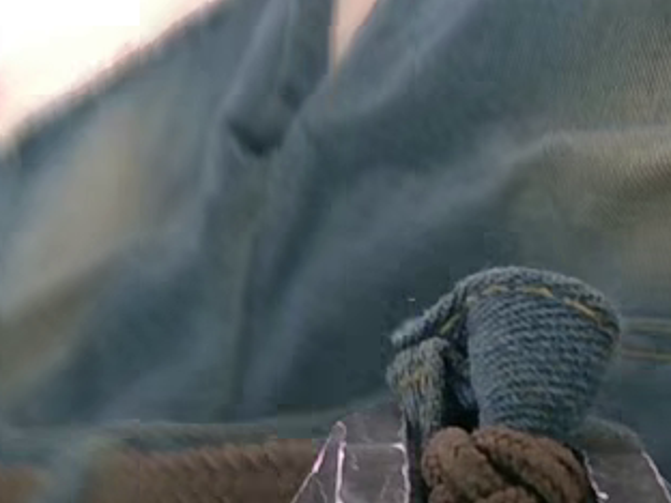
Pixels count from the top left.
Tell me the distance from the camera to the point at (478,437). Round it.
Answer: approximately 8 centimetres
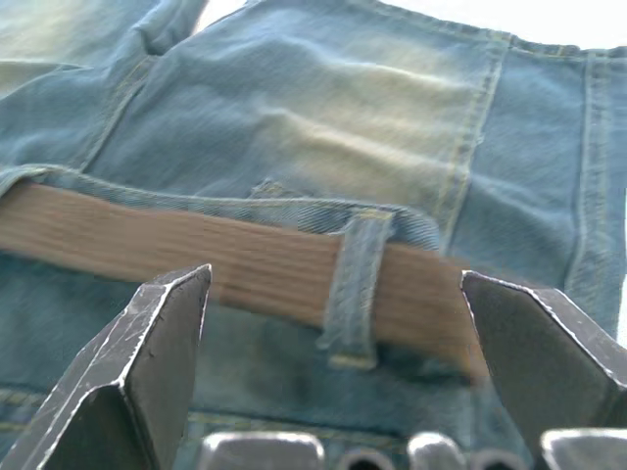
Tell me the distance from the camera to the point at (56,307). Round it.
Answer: approximately 14 centimetres
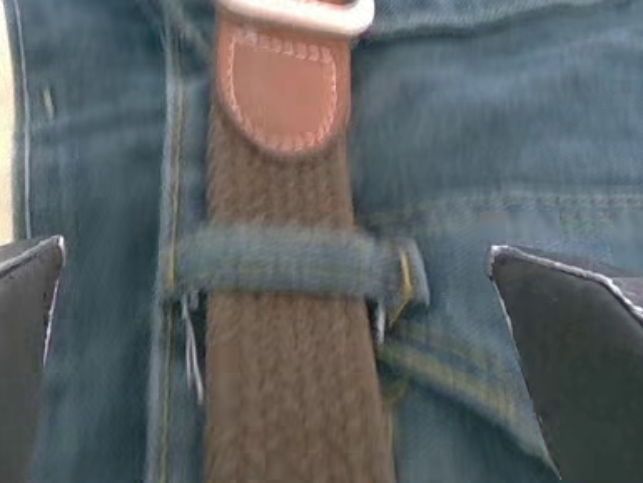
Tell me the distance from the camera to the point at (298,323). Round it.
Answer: approximately 13 centimetres
